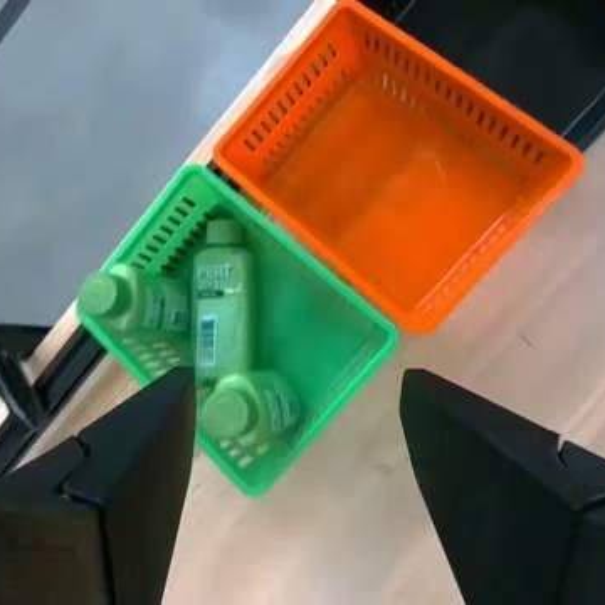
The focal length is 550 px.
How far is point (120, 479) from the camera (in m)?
0.065
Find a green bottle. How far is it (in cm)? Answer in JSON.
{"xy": [252, 410], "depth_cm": 24.7}
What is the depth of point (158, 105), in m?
1.369
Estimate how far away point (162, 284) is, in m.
0.304
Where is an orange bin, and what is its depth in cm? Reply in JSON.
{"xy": [390, 160], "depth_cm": 32.7}
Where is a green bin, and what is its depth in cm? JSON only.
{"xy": [326, 336], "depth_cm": 32.6}
